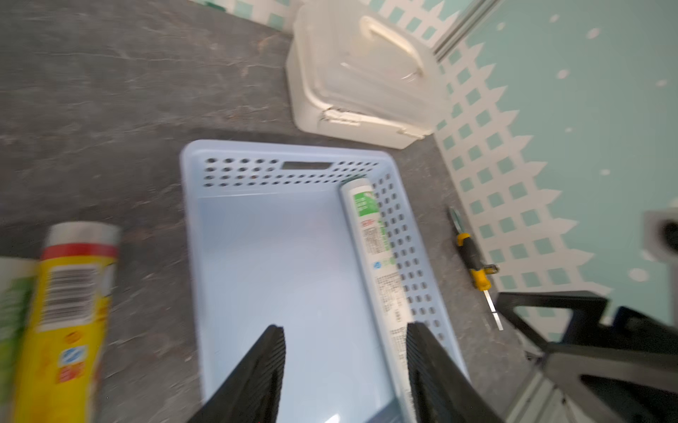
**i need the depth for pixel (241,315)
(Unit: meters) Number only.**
0.247

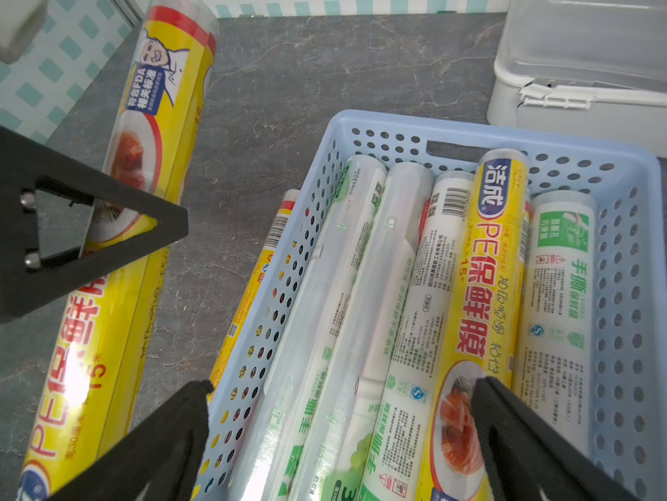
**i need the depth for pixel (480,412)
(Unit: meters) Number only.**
0.093

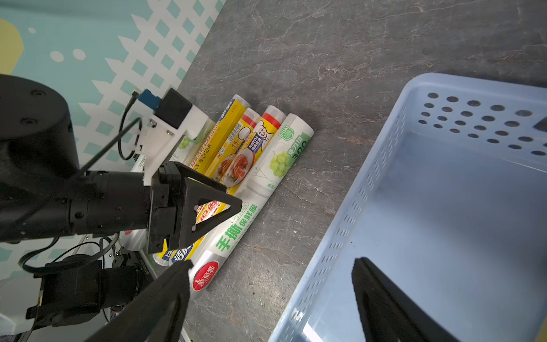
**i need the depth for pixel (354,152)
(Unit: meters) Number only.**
0.274

